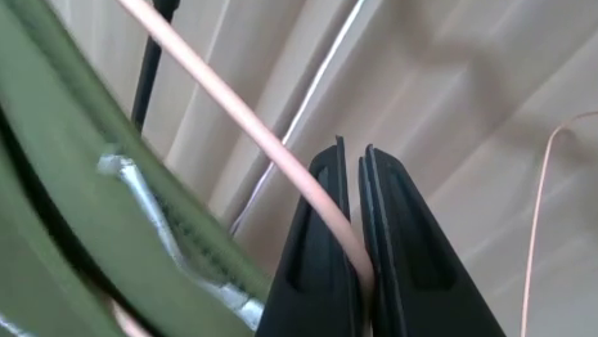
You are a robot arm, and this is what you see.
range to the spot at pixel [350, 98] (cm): 67.0
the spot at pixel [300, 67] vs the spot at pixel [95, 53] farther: spot at pixel [95, 53]
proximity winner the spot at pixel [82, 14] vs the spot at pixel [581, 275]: spot at pixel [581, 275]
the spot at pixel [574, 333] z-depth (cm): 63.8
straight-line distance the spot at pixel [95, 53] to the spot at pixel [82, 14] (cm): 9.3
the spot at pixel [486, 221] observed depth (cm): 63.0
